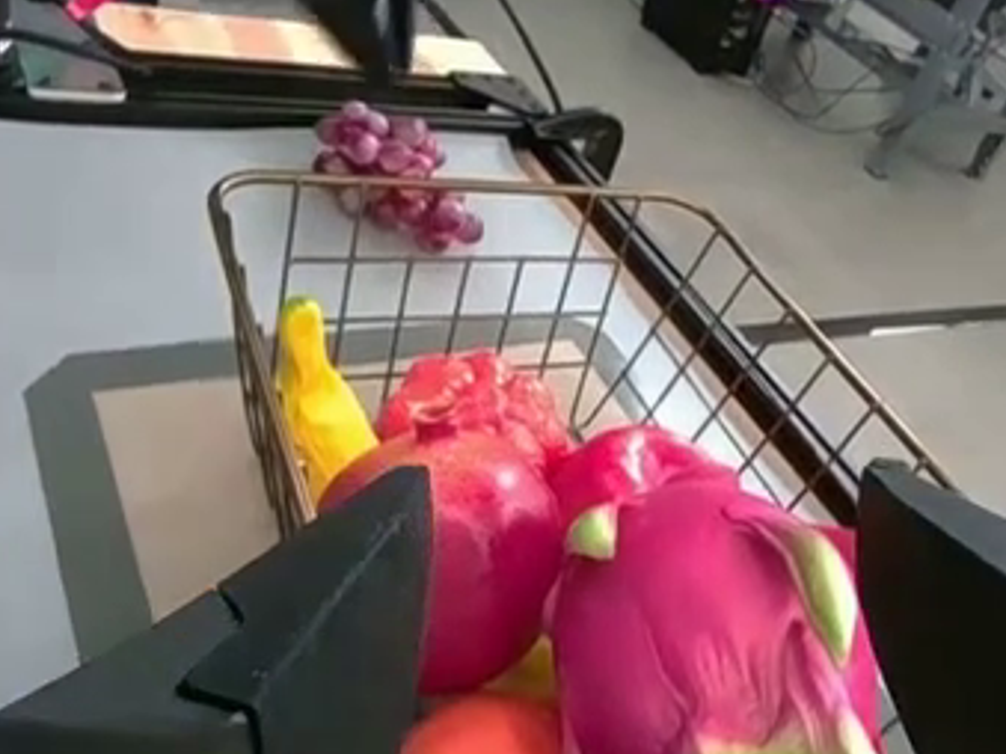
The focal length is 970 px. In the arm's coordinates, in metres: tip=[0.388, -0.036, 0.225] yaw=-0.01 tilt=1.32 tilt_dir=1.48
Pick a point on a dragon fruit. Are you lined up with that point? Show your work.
Dragon fruit: pixel (701, 615)
Going straight down, the gripper lands: below the picture
Gap right in the picture ≈ 0.049 m
Gap up in the picture ≈ 0.071 m
Picture right, in the arm's axes = (cos(yaw), sin(yaw)) = (cos(-0.01), sin(-0.01)) = (1.000, -0.010)
Picture up, in the arm's axes = (-sin(yaw), cos(yaw)) = (0.010, 1.000)
Move = gap right × picture right + gap up × picture up = 0.049 × (1.000, -0.010) + 0.071 × (0.010, 1.000) = (0.050, 0.071) m
Goal = tip + move = (0.388, -0.036) + (0.050, 0.071) = (0.438, 0.035) m
Distance to move = √(0.050² + 0.071²) = 0.087 m
Lined up (within 0.02 m)? 0.087 ≥ 0.02, so no
